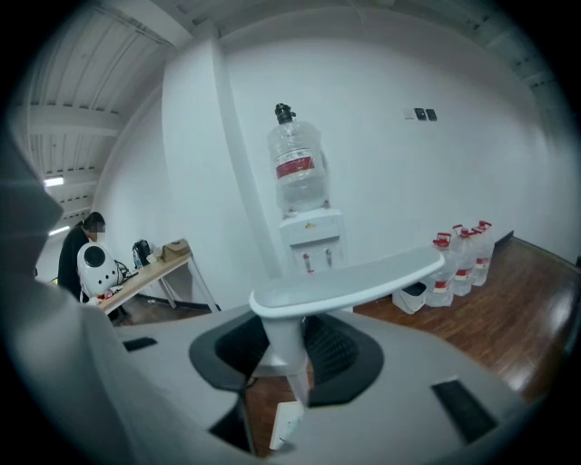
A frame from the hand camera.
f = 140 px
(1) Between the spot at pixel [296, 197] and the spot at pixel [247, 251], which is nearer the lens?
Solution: the spot at pixel [296, 197]
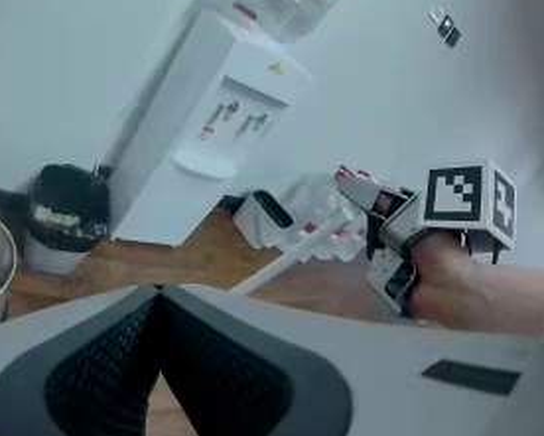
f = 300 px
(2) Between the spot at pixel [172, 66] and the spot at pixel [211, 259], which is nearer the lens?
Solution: the spot at pixel [172, 66]
